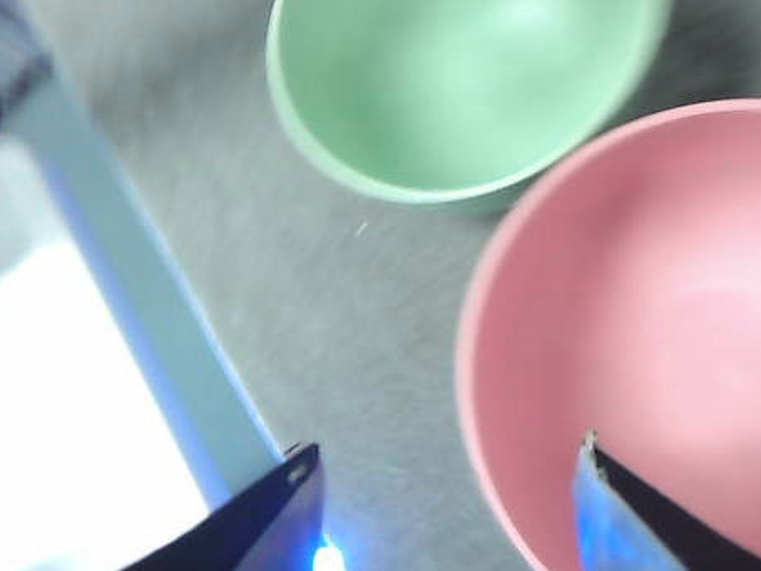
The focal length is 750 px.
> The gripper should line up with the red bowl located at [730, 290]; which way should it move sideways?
right
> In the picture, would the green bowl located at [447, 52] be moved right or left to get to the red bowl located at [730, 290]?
right
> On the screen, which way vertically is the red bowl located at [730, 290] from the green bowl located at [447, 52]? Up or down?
down
